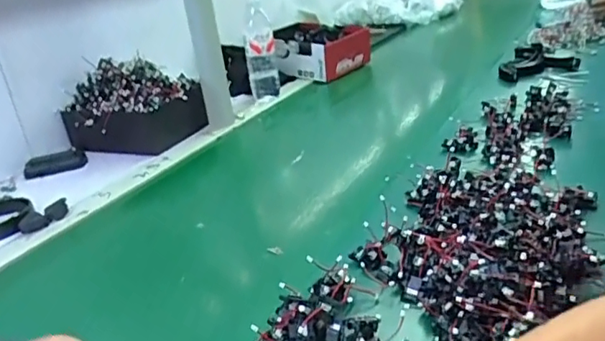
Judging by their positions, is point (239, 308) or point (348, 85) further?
point (348, 85)

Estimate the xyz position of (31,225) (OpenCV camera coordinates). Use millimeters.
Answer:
(-390, 79, 793)

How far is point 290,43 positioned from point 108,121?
0.56 meters

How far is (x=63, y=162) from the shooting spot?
3.357 ft

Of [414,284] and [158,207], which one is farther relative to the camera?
[158,207]

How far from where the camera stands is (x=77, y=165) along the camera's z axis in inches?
40.56

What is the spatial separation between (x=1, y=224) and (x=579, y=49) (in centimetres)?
133.9

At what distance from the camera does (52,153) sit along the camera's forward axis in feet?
3.48

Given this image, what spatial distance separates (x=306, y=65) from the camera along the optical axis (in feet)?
4.53

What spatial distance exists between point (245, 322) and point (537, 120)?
68.6 centimetres

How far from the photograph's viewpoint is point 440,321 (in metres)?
0.49

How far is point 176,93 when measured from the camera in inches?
41.63

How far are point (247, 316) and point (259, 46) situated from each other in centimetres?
58.2

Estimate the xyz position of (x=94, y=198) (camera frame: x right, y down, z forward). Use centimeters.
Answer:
(-33.0, 4.5, 87.5)

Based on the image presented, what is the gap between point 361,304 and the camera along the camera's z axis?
21.58 inches

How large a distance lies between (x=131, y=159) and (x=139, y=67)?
0.19m

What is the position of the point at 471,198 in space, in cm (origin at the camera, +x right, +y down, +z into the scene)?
(19.6, 3.2, 63.8)

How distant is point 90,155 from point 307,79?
1.881 ft

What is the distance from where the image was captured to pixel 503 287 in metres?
0.46

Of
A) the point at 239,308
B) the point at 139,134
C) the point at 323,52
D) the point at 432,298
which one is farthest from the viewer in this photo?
the point at 323,52

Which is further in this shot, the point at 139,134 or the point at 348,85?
the point at 348,85

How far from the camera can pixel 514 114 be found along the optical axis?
915mm

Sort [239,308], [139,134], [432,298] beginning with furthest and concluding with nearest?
1. [239,308]
2. [139,134]
3. [432,298]
